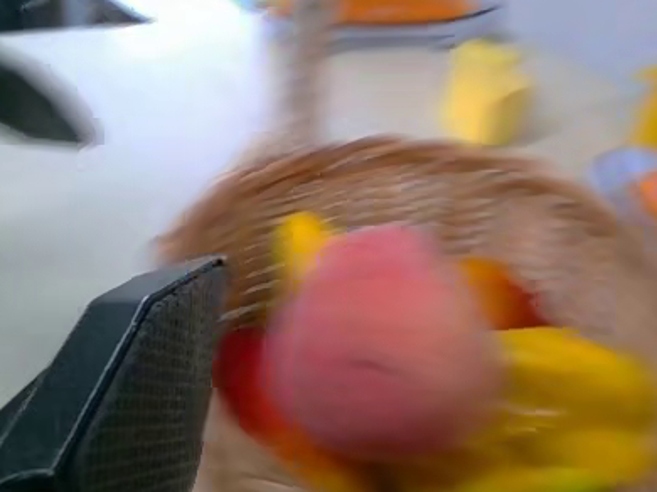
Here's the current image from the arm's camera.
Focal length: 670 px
Operator: What depth would a depth sensor at the camera report for the spot at pixel (423, 214)?
(1) 135.3 centimetres (2) 49.6 centimetres (3) 30.1 centimetres (4) 81.9 centimetres
Robot: 3
Operator: what depth is the spot at pixel (172, 248) at
(1) 34.7 centimetres (2) 23.3 centimetres (3) 15.7 centimetres (4) 51.6 centimetres
Robot: 2
Operator: Not the pixel distance, the real one: how far is the spot at pixel (140, 374) from the spot at pixel (282, 223)?
(1) 12.1 centimetres (2) 20.5 centimetres
Robot: 2
